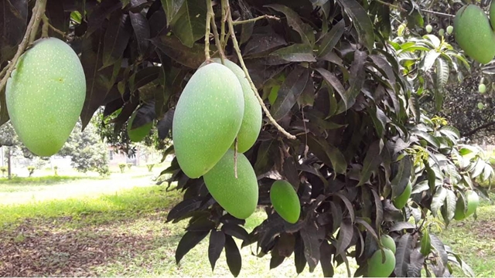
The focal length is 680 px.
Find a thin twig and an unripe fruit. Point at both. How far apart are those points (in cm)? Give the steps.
Thin twig: at (255, 19), depth ≈ 77.5 cm
Unripe fruit: at (46, 95), depth ≈ 72.6 cm
Difference in the image plane ≈ 24.2 cm
Depth difference = 77.5 − 72.6 = 4.9 cm
Distance = √(difference in the image plane² + depth difference²) = √(24.2² + 4.9²) = 24.7 cm
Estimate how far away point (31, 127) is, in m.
0.727
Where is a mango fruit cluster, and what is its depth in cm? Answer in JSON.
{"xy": [216, 134], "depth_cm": 72.3}
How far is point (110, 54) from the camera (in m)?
1.009
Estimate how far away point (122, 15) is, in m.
1.041
